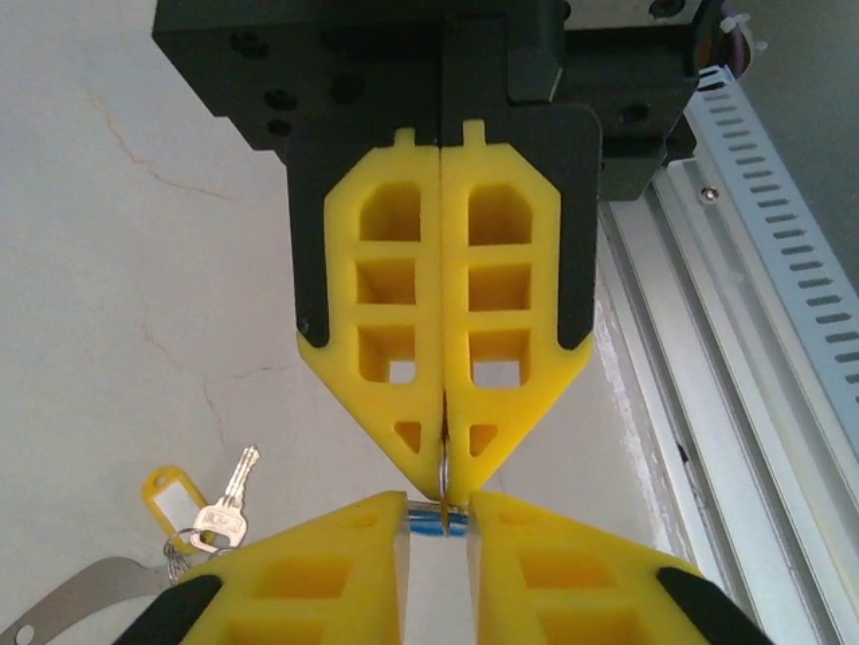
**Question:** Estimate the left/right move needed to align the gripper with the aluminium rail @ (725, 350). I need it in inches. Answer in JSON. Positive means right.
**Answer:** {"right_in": 6.0}

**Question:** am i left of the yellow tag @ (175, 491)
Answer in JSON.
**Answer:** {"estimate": false}

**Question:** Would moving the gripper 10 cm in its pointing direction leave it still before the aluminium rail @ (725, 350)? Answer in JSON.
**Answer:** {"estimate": true}

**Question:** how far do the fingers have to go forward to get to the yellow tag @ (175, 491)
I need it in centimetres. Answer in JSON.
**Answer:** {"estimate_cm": 13.1}

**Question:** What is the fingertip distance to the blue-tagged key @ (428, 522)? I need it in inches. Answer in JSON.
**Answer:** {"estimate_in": 0.2}

